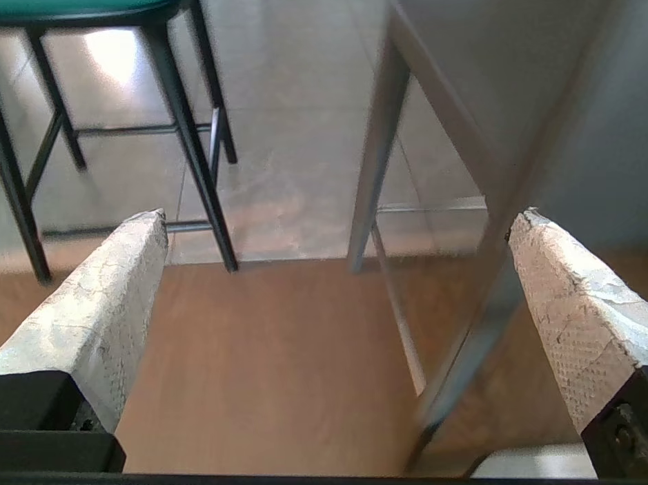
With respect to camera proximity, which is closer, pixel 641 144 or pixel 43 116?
pixel 641 144

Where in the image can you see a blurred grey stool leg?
(379, 166)

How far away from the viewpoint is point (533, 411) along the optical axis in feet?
2.708

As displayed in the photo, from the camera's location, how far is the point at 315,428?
30.28 inches

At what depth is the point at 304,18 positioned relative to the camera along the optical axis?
184.9cm

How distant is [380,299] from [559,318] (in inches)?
33.84

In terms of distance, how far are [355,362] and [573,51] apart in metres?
0.692

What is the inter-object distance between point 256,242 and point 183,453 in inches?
18.69

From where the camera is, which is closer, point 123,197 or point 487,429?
point 487,429

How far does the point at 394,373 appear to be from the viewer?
2.789 feet

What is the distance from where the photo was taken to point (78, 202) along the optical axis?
1068 millimetres

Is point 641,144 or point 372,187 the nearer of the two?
point 641,144

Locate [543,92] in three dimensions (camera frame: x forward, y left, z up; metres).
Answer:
(0.283, -0.134, 0.092)

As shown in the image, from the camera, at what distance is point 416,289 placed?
0.978 meters

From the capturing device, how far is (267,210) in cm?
110.6

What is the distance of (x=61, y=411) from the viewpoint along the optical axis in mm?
70

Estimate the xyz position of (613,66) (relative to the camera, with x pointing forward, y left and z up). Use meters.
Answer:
(0.232, -0.144, 0.088)

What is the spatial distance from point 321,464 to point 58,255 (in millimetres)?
706
